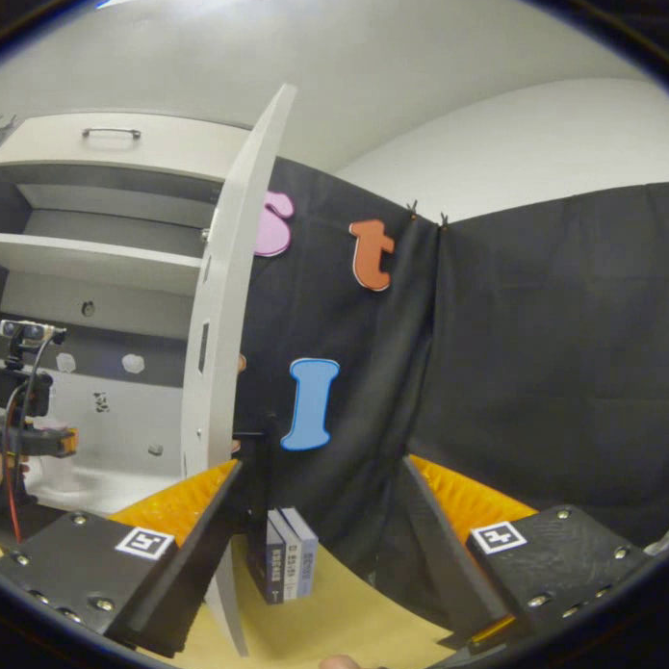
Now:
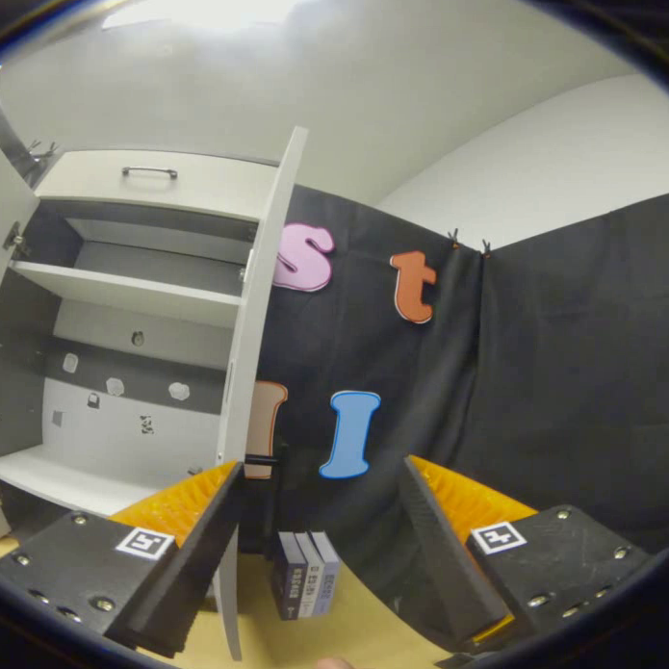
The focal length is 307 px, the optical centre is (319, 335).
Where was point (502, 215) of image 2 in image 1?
[460, 191]
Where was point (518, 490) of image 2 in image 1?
[479, 457]
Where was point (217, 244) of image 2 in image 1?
[174, 205]
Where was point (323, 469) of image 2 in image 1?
[285, 441]
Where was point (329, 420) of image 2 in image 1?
[289, 389]
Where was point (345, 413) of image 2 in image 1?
[304, 382]
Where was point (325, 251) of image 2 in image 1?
[285, 217]
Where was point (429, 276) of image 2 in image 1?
[388, 245]
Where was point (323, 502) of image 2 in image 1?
[288, 476]
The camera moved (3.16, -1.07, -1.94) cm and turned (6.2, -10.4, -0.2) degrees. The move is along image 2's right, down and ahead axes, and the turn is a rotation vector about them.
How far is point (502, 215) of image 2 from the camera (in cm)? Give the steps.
Match in image 1: (460, 191)
Lens distortion: too large to triangulate
Depth ≈ 97.3 cm
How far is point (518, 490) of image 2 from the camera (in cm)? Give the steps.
Match in image 1: (479, 457)
Lens distortion: too large to triangulate
Depth ≈ 59.6 cm
